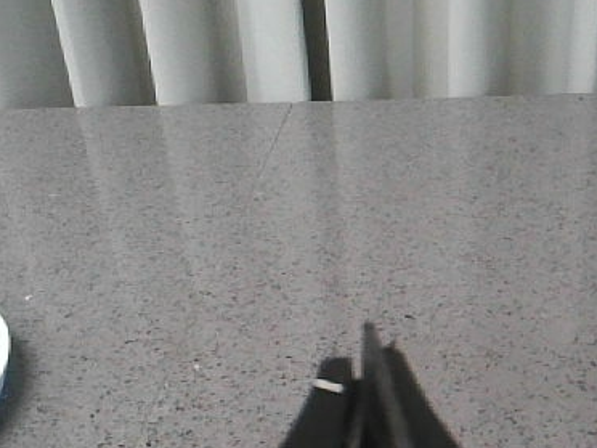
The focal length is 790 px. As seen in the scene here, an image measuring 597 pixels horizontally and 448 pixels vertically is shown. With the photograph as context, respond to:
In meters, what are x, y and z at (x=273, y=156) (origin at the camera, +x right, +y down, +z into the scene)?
(-0.020, -0.056, 0.655)

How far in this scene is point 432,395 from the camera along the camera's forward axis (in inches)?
14.92

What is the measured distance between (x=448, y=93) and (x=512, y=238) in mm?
283

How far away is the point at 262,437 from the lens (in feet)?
1.201

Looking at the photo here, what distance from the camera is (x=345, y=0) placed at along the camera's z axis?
0.726 meters

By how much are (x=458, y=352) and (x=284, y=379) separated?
9.0cm

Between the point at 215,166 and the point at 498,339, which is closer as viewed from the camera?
the point at 498,339

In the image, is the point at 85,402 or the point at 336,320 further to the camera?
the point at 336,320

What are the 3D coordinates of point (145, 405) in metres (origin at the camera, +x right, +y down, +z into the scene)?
(-0.074, 0.088, 0.395)

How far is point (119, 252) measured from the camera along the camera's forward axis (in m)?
0.535

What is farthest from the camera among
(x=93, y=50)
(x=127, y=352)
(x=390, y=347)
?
(x=93, y=50)

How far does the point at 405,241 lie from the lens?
0.512 metres

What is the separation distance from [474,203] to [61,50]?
1.597 feet

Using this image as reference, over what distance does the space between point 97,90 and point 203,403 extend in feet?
1.650

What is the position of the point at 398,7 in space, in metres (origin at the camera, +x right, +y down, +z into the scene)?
(0.094, -0.204, 0.734)

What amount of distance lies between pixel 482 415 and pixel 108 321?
219 mm

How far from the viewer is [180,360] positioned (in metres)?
0.423

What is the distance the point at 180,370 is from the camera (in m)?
0.417

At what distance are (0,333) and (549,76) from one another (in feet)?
1.767

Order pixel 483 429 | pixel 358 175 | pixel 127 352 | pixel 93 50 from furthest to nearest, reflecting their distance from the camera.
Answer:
pixel 93 50
pixel 358 175
pixel 127 352
pixel 483 429

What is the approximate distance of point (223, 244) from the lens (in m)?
0.530

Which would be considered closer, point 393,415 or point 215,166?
point 393,415

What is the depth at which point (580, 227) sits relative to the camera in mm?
506
